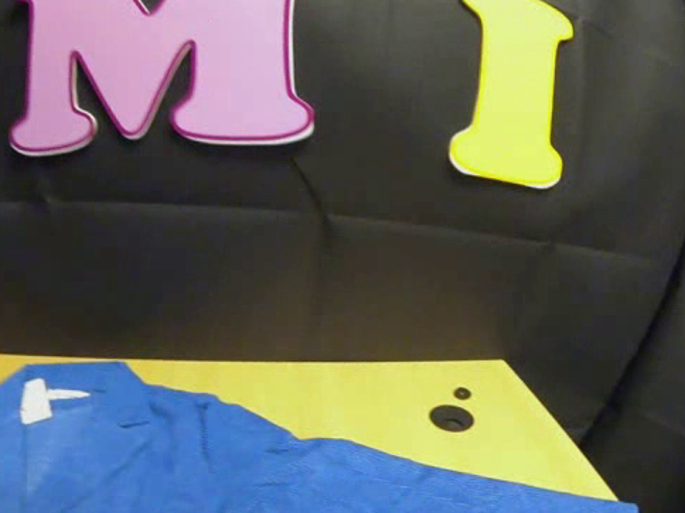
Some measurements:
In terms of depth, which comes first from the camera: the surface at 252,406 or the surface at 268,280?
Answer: the surface at 252,406
